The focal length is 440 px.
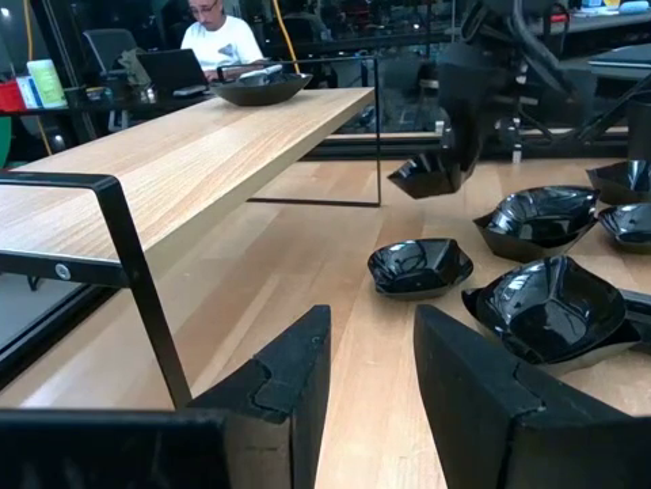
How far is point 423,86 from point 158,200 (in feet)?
1.00

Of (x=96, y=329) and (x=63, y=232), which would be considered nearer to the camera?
(x=63, y=232)

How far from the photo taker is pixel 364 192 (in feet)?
2.03

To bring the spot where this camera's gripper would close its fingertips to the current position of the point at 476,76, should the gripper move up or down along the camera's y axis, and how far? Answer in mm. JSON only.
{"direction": "up", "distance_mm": 155}

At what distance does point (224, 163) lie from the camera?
28.3 cm

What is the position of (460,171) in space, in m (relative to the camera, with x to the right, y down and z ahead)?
(0.133, -0.072, 0.432)

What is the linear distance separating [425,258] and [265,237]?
209mm

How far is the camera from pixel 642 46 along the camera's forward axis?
1.05m

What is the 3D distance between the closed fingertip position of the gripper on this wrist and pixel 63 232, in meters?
0.17

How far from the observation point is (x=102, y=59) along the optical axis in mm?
2192

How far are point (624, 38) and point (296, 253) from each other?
3.740 feet

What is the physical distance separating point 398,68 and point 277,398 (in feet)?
1.39

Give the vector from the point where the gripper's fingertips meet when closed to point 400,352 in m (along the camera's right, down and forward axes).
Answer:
(0.042, 0.058, 0.208)

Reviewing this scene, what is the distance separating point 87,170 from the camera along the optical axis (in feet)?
0.98

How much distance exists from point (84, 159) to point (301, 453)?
1.078 ft

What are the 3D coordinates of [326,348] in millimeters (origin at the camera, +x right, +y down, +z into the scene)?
(0, 20, 85)

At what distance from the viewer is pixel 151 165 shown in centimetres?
30.0

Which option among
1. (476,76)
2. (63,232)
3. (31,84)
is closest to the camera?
(63,232)

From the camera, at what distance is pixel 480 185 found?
0.60m

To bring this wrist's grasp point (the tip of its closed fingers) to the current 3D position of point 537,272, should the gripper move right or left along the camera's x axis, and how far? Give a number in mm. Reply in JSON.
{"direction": "right", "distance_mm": 140}

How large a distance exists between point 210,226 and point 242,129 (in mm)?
174

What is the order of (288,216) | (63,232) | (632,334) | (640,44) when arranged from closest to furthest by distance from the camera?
(63,232), (632,334), (288,216), (640,44)

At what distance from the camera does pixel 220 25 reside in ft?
6.74

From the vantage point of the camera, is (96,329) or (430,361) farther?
(96,329)

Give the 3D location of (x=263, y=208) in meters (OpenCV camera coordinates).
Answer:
(-0.084, -0.049, 0.603)

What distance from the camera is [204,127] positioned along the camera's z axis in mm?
398

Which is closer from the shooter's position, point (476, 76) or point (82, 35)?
point (476, 76)
